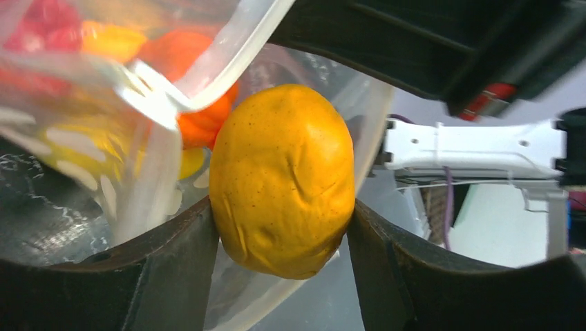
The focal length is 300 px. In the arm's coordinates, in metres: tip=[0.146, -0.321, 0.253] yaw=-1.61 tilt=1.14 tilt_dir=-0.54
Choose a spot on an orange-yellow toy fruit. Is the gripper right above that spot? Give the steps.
Orange-yellow toy fruit: pixel (281, 163)
Spot straight below the gripper: (121, 191)
Offset right in the image ≈ -0.034 m (measured parallel to the ground, though from here the point appears right of the landing spot)
Offset up in the image ≈ 0.017 m
Image right, in the arm's axes = (cos(yaw), sin(yaw)) = (cos(-1.61), sin(-1.61)) = (-0.039, -0.999)
Image up, in the arm's axes = (-sin(yaw), cos(yaw)) = (0.999, -0.039)
Move = offset right * image right + offset up * image up = -0.034 * (-0.039, -0.999) + 0.017 * (0.999, -0.039) = (0.018, 0.033) m
New position = tip + move = (0.146, -0.321) + (0.018, 0.033) = (0.164, -0.288) m
Length of the move = sqrt(0.018^2 + 0.033^2) = 0.038 m
Lined up (within 0.02 m)? 0.038 >= 0.02, so no
